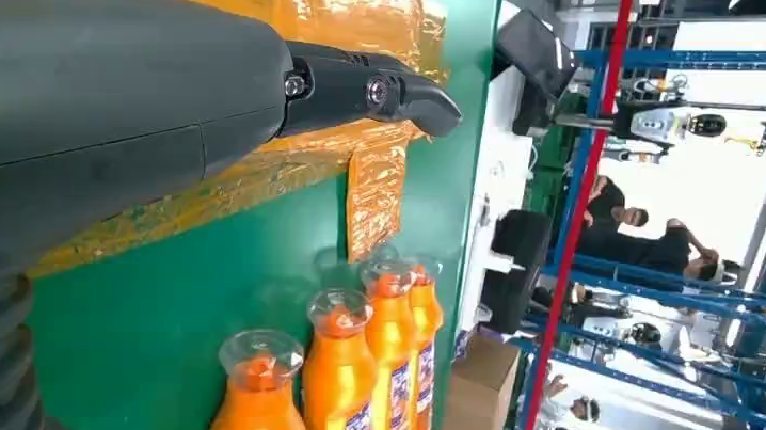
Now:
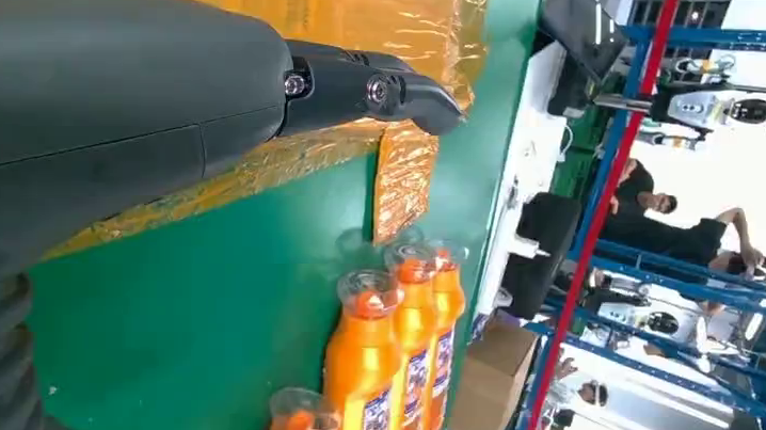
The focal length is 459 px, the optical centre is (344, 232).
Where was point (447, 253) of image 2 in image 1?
[422, 268]
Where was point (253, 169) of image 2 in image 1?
[228, 190]
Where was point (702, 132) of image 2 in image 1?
[664, 147]
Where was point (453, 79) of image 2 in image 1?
hidden
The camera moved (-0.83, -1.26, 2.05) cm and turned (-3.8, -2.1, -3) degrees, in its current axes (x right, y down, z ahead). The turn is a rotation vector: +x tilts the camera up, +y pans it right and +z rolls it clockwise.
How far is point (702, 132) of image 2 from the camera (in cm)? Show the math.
Match in image 1: (664, 147)
Lens distortion: small
With the camera's turn undone = (664, 147) rotated by (3.8, 2.1, 3) degrees = (699, 130)
Disparity in x = 699 − 702 = -3 px, too small to triangulate
Depth ≈ 341.7 cm
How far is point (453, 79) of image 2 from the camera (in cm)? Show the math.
Match in image 1: hidden, so can't triangulate
Depth ≈ 53.4 cm
